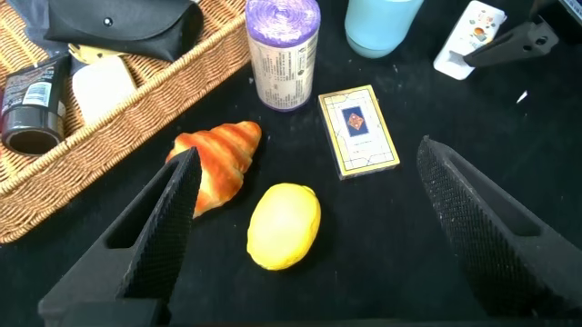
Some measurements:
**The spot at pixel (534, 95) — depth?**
Somewhere near 342 mm.

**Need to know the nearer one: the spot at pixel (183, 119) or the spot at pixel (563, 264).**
The spot at pixel (563, 264) is nearer the lens.

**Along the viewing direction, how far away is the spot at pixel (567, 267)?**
That's 65 mm.

